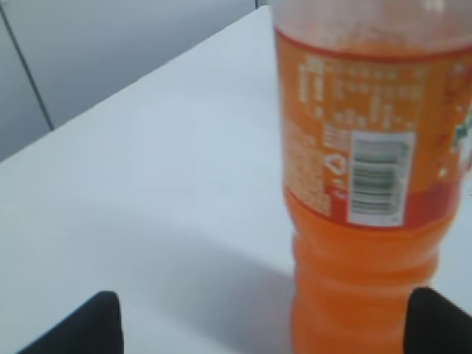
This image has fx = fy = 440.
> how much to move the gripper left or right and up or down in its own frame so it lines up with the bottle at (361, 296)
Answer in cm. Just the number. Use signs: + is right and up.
[3.7, -2.1]
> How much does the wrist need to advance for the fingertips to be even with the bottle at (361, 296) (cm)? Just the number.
3.9
